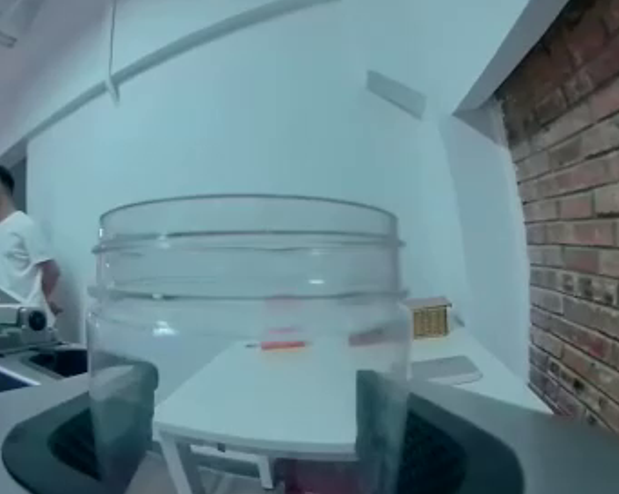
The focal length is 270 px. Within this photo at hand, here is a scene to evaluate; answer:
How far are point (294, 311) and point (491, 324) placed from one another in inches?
37.18

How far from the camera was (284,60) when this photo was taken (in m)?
0.99

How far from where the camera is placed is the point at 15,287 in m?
0.94

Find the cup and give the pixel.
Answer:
(249, 360)

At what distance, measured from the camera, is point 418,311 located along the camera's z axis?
0.82m

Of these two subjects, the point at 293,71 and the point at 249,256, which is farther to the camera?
the point at 293,71

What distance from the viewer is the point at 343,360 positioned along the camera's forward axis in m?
0.07

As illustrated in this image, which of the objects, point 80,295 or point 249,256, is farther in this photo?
point 80,295

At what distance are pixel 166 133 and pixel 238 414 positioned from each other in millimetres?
1338

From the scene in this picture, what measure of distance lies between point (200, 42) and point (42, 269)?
4.763 feet

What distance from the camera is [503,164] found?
75.5 centimetres

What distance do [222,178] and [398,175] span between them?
0.68m

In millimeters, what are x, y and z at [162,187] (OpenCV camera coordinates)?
(-661, -267, 1104)

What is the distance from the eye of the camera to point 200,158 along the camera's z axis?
1.07m

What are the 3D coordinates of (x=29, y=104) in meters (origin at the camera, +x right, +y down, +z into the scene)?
(-1.999, -1.046, 1.204)

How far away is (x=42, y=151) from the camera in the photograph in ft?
4.11

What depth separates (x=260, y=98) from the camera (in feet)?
3.33

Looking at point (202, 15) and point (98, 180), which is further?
point (98, 180)
